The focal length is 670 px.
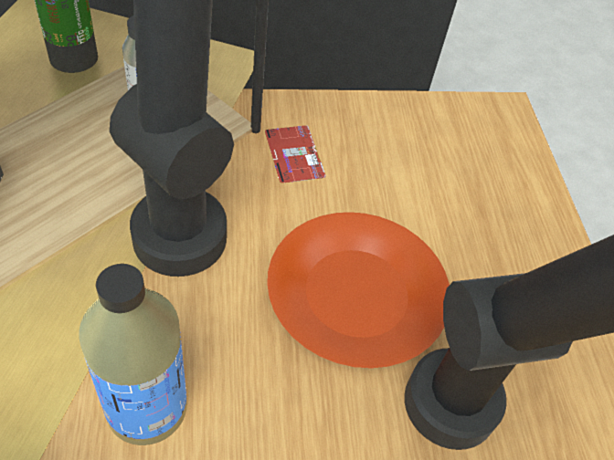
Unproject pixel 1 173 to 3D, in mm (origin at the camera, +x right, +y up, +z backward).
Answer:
(-324, 60, -706)

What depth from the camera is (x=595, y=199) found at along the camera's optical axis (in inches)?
73.24

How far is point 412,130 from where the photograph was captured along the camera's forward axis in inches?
32.62

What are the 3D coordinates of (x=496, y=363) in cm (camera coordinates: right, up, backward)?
(13.1, -9.3, -47.0)

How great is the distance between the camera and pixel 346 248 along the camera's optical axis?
701mm

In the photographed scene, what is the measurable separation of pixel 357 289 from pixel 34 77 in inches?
18.95

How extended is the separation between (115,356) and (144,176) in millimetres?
199

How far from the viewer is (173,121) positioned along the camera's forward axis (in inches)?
20.73

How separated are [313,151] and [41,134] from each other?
31.0 centimetres

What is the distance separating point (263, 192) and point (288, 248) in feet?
0.306

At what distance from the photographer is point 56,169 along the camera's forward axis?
2.379 ft

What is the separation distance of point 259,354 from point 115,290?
0.226 m

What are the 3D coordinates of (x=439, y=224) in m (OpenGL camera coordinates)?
(0.145, 0.005, -0.740)

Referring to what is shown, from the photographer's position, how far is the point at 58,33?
0.784 m

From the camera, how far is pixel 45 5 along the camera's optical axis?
0.756 meters

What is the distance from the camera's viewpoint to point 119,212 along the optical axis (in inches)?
27.48

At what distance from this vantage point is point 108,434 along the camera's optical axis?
562 millimetres
